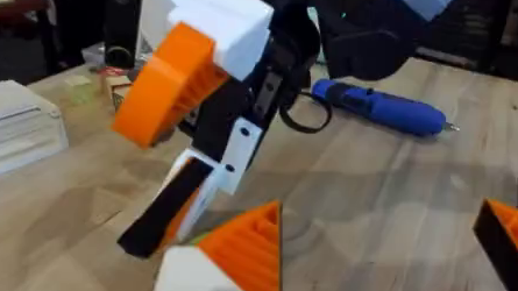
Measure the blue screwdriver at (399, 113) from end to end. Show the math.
Physical size ≈ 23.1 cm
Edges: (312, 91), (458, 129)
Apparent size = √((458 − 312)² + (129 − 91)²) = 151 px
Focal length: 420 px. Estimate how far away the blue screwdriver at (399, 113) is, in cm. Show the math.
Distance from the camera = focal length × physical size ÷ apparent size = 420 × 23.1 ÷ 151 = 64.3 cm
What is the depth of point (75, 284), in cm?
35.1
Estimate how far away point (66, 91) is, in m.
0.59
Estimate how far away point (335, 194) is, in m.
0.49
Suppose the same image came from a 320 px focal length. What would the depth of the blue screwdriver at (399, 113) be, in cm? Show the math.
Distance from the camera = focal length × physical size ÷ apparent size = 320 × 23.1 ÷ 151 = 49.0 cm
